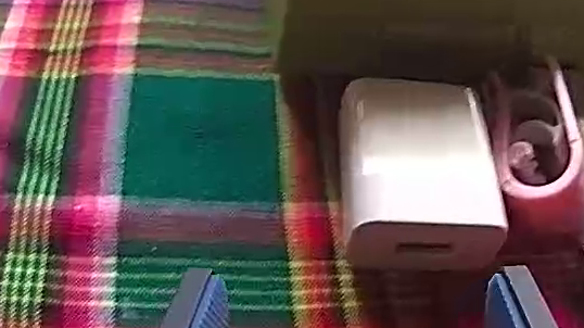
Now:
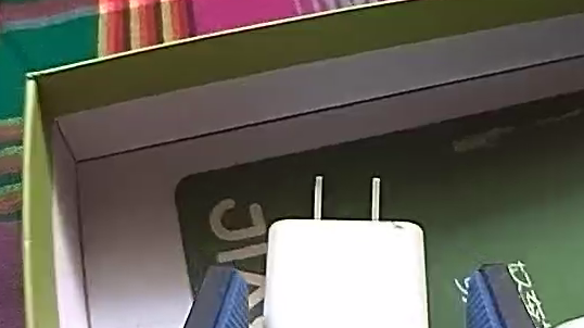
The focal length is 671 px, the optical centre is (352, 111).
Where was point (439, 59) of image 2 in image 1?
out of view
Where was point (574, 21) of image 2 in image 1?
out of view
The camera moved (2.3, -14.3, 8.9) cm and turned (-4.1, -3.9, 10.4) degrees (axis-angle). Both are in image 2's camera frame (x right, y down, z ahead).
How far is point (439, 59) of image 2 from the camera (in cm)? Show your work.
Match in image 1: out of view, so can't triangulate
Depth by eye ~ 17.1 cm
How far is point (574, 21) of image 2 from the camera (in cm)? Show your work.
Match in image 1: out of view, so can't triangulate
Depth by eye ~ 17.6 cm
